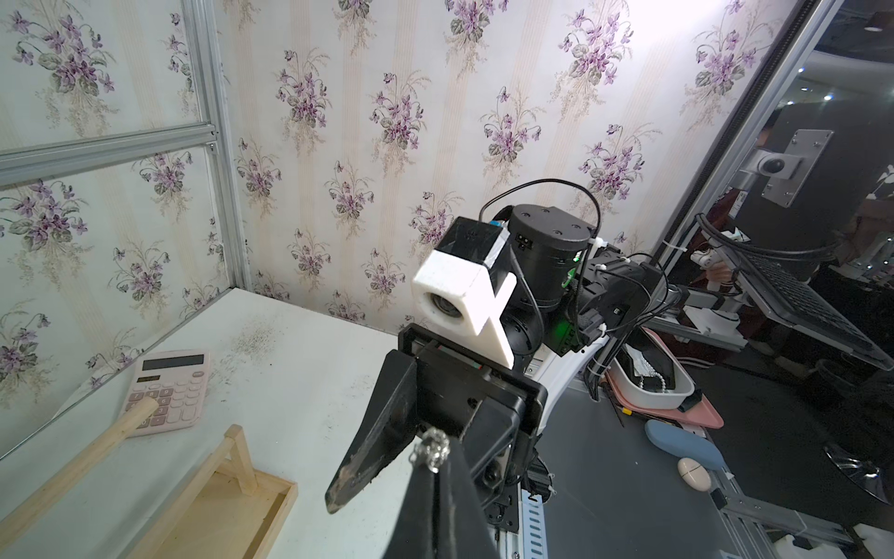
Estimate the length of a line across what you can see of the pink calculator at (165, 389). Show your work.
Actual size ≈ 15.1 cm
Edge pixels: (162, 352), (169, 430)
Apparent size = √((169 − 162)² + (430 − 352)²) = 78 px
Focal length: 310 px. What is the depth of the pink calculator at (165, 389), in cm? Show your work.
Depth = focal length × actual size / apparent size = 310 × 15.1 / 78 = 60.0 cm
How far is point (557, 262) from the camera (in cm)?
22.3
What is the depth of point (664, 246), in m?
0.661
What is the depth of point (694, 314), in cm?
118.6
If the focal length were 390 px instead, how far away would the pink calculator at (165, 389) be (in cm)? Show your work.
Depth = focal length × actual size / apparent size = 390 × 15.1 / 78 = 75.5 cm
